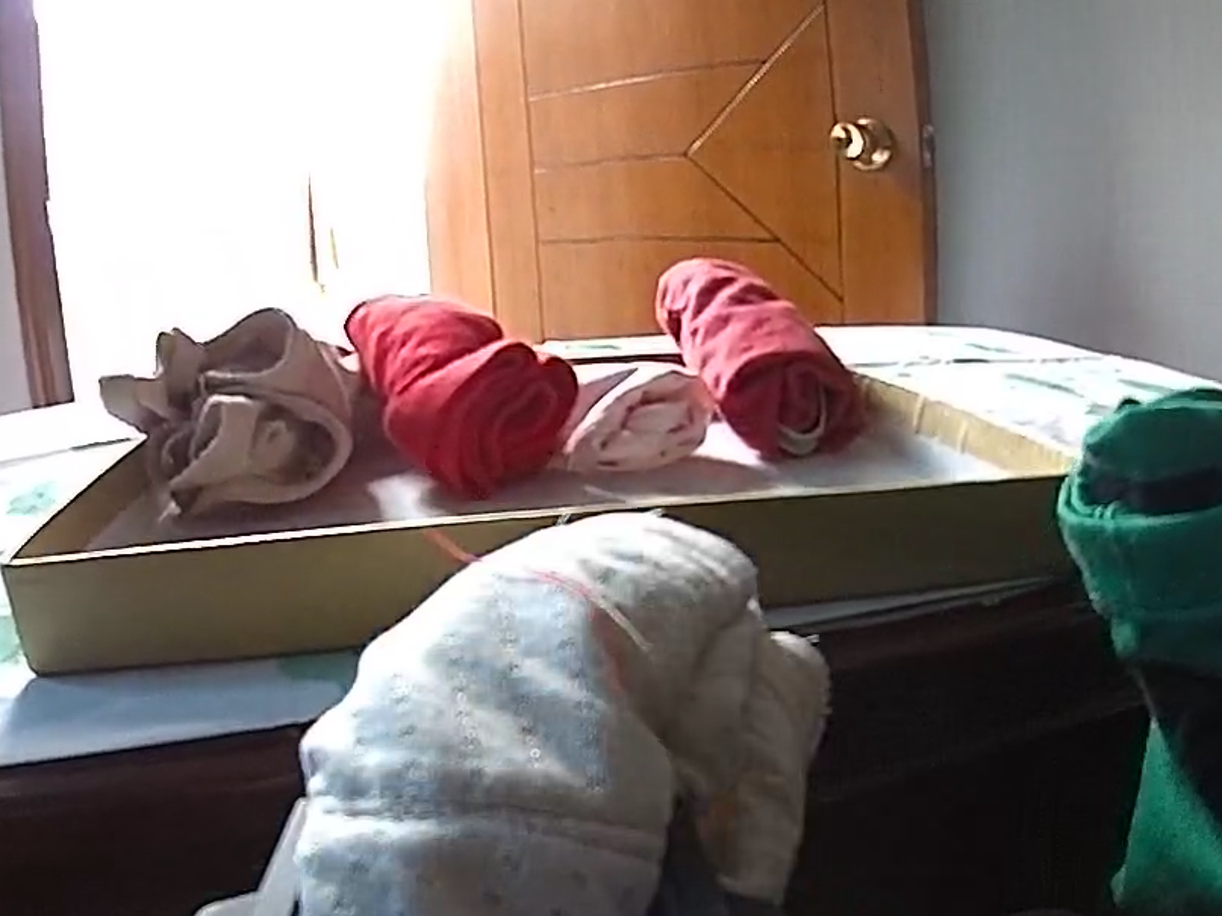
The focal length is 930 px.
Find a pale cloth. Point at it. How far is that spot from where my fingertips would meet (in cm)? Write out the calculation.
Where the fingertips would meet: at (488, 836), depth ≈ 13.1 cm
Pale cloth: at (638, 414), depth ≈ 33.9 cm
Ahead = object depth - fingertip depth = 33.9 - 13.1 = 20.8 cm
Right of the fingertips ≈ 5.5 cm
Down from the fingertips ≈ -10.2 cm
Straight-line distance = sqrt(ahead^2 + right^2 + down^2) = sqrt(20.8^2 + 5.5^2 + (-10.2)^2) = 23.8 cm
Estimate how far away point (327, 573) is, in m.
0.208
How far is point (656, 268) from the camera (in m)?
1.271
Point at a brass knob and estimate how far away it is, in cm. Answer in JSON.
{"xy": [865, 140], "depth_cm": 94.8}
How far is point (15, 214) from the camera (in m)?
1.044
